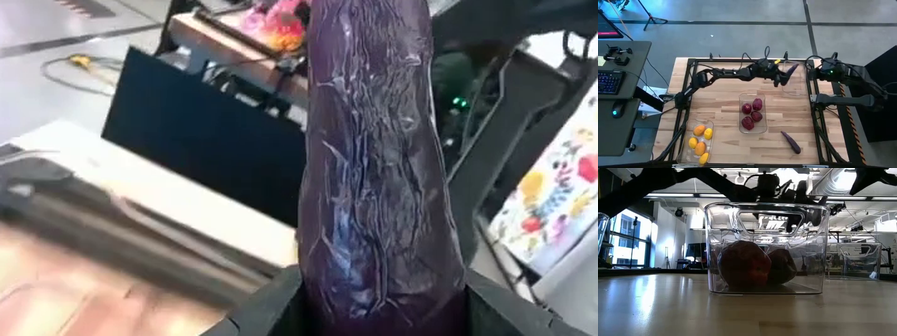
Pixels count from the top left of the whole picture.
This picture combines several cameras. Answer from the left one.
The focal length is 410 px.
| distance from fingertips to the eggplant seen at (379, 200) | 34 millimeters |
